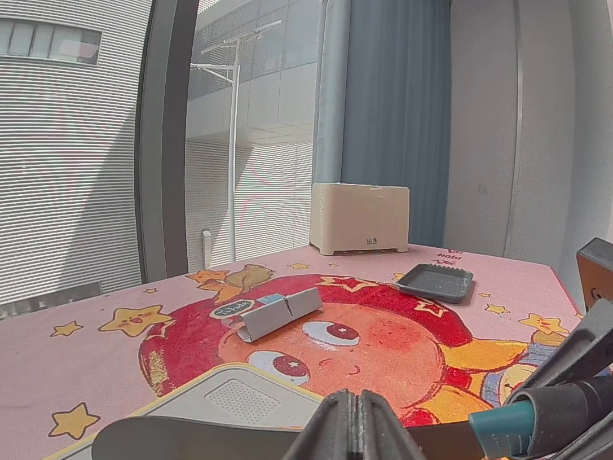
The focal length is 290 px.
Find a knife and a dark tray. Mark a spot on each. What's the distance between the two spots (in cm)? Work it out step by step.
Knife: at (531, 424), depth: about 8.2 cm
Dark tray: at (437, 283), depth: about 48.5 cm
Offset across the image: about 9.2 cm
Depth offset = 48.5 - 8.2 = 40.3 cm
Straight-line distance = sqrt(offset across the image^2 + depth offset^2) = sqrt(9.2^2 + 40.3^2) = 41.3 cm
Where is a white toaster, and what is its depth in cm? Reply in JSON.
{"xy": [351, 217], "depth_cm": 64.9}
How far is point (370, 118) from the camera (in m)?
1.071
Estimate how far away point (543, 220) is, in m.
2.231
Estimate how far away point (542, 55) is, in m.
1.991
